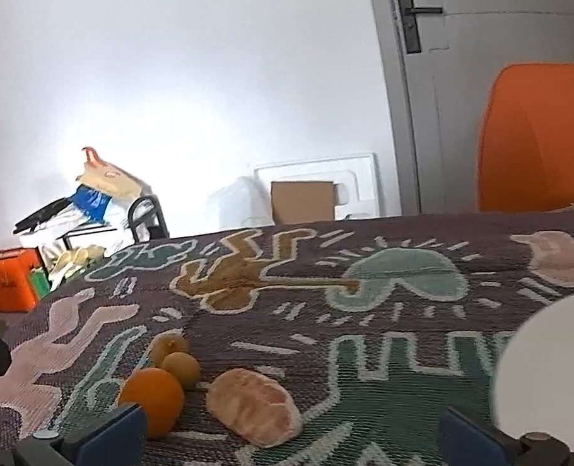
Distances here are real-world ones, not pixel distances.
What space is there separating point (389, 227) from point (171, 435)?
323 millimetres

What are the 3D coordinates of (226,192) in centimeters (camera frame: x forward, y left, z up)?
(171.6, 22.2, 15.0)

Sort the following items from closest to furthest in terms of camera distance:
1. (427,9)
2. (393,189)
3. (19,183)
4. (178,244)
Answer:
(178,244) < (427,9) < (393,189) < (19,183)

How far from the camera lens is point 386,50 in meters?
1.53

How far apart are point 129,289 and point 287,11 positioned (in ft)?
4.61

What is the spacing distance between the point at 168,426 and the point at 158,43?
178.2 cm

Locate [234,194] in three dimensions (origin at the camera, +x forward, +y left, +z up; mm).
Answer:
(1710, 191, 142)

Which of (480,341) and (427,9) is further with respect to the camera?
(427,9)

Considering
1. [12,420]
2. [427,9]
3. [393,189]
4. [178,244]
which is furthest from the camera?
[393,189]

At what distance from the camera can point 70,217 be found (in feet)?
6.24

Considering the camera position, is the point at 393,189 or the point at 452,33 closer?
the point at 452,33

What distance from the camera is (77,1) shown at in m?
1.74

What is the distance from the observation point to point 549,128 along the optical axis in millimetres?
641

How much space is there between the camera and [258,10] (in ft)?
5.23

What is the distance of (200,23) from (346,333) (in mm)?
1647

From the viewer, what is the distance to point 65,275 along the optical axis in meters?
1.82

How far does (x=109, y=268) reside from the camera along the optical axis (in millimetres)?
539

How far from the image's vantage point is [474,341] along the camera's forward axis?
0.948 feet

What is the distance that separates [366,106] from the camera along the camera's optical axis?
64.28 inches

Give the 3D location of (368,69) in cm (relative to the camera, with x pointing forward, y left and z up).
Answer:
(158.0, -28.4, 58.2)

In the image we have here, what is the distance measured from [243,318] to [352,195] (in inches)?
55.57

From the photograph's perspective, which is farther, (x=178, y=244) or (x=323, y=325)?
(x=178, y=244)

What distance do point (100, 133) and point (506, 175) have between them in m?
1.79
